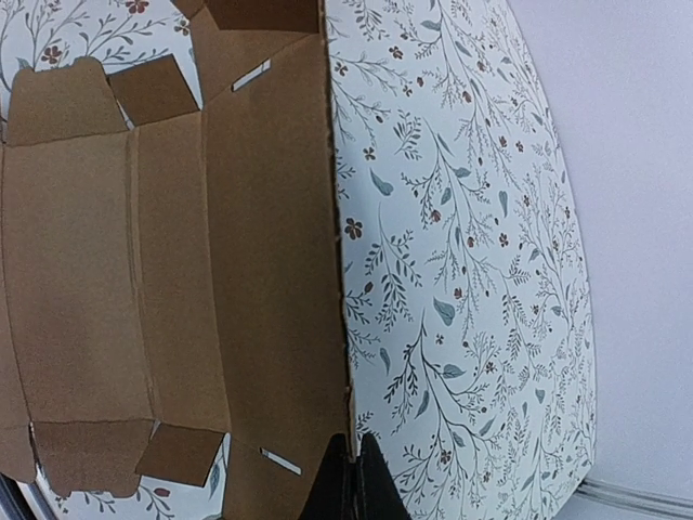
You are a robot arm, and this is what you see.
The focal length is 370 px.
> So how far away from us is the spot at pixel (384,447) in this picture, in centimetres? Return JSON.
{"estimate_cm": 29.0}
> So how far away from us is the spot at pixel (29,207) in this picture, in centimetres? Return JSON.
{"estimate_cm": 15.7}
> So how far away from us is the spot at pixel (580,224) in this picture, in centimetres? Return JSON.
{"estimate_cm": 51.6}
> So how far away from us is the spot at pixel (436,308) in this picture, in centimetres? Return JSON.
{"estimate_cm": 33.1}
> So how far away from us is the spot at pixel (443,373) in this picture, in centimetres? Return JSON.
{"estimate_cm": 33.0}
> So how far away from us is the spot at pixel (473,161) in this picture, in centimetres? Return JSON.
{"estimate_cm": 37.9}
